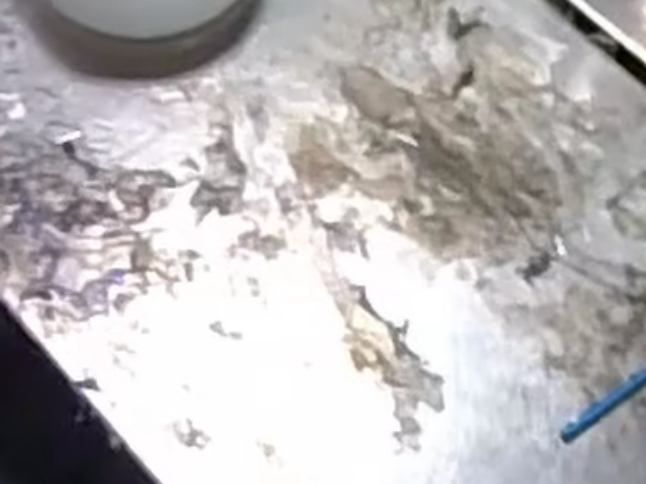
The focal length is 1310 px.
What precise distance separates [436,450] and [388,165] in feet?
0.36

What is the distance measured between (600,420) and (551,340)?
32 mm

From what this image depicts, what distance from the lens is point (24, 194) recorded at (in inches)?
18.56

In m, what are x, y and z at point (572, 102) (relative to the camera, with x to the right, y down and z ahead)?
(0.092, -0.052, 0.504)

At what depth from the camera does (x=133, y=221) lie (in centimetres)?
47.0

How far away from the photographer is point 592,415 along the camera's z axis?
451 mm

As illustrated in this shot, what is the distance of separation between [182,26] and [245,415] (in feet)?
0.47

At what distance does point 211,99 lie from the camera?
492 millimetres

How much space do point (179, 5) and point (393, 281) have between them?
12.4 centimetres

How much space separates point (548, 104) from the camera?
50.3 cm

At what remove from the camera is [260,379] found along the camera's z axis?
448 millimetres

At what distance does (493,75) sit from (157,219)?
0.14 metres

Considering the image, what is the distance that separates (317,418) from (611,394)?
0.10 metres

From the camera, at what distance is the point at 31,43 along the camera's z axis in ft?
1.64

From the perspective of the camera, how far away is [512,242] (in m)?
0.48

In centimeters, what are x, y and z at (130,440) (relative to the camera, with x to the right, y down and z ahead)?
(-6.5, 6.7, 43.6)

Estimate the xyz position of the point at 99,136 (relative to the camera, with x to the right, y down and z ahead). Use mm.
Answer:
(-83, -39, 482)

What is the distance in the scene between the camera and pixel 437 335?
18.02 inches
